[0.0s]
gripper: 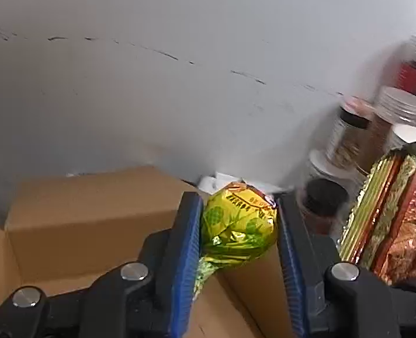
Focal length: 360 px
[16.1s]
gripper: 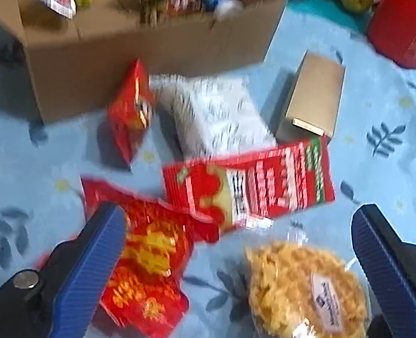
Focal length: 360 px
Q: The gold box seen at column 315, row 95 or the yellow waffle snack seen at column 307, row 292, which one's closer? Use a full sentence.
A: Between the yellow waffle snack seen at column 307, row 292 and the gold box seen at column 315, row 95, the lens is nearest to the yellow waffle snack.
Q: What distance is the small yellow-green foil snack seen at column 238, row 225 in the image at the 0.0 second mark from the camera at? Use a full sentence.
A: The z-distance from the camera to the small yellow-green foil snack seen at column 238, row 225 in the image at the 0.0 second mark is 4 inches.
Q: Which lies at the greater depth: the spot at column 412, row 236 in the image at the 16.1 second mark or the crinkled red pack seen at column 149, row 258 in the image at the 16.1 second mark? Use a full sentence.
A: Of the spot at column 412, row 236 in the image at the 16.1 second mark and the crinkled red pack seen at column 149, row 258 in the image at the 16.1 second mark, the one with the larger depth is the spot at column 412, row 236 in the image at the 16.1 second mark.
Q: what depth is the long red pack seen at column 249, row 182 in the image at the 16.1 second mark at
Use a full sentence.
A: The distance between the lens and the long red pack seen at column 249, row 182 in the image at the 16.1 second mark is 10 inches.
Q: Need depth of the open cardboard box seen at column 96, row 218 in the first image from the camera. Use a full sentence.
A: The open cardboard box seen at column 96, row 218 in the first image has a depth from the camera of 13 inches.
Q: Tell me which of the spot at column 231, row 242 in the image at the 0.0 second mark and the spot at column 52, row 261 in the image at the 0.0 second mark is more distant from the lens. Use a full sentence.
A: Of the spot at column 231, row 242 in the image at the 0.0 second mark and the spot at column 52, row 261 in the image at the 0.0 second mark, the one farther from the camera is the spot at column 52, row 261 in the image at the 0.0 second mark.
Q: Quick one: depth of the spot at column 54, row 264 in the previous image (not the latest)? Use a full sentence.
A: Looking through the camera, the spot at column 54, row 264 in the previous image (not the latest) is about 14 inches away.
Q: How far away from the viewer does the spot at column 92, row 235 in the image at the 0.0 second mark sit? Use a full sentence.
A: The distance between the lens and the spot at column 92, row 235 in the image at the 0.0 second mark is 14 inches.
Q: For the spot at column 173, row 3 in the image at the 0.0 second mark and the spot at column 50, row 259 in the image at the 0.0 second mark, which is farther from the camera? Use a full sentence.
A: Seen from the camera, of the spot at column 173, row 3 in the image at the 0.0 second mark and the spot at column 50, row 259 in the image at the 0.0 second mark the further one is the spot at column 173, row 3 in the image at the 0.0 second mark.
